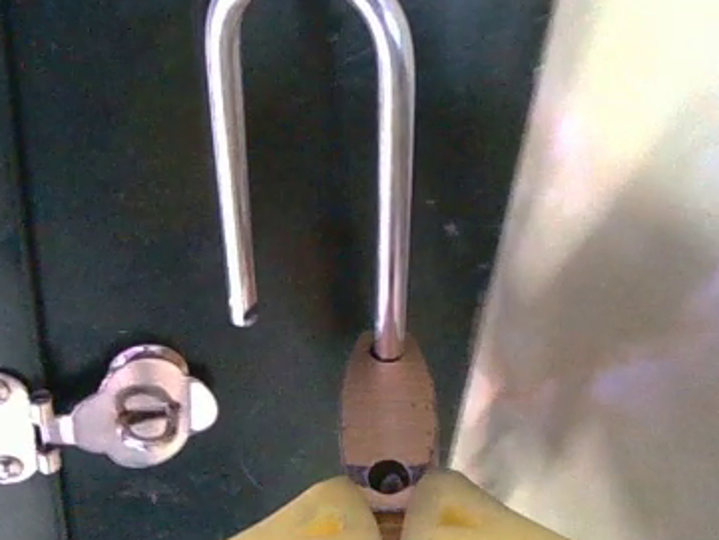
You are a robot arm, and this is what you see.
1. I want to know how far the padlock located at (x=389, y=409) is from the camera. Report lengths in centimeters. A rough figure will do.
Roughly 10cm from the viewpoint.
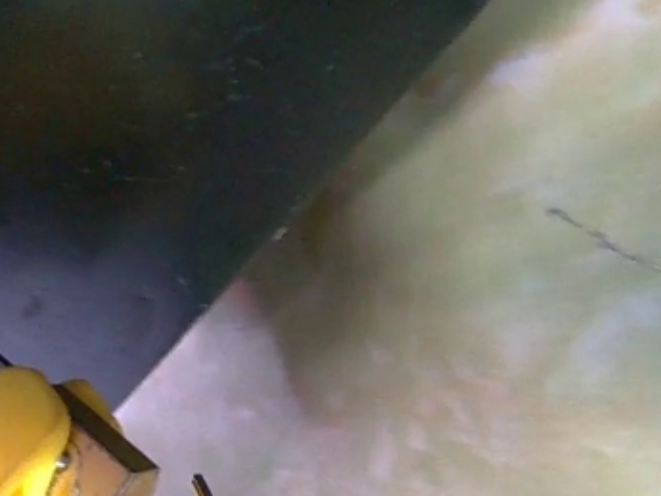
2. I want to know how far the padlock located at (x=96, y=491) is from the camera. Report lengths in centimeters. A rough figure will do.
Roughly 11cm from the viewpoint.
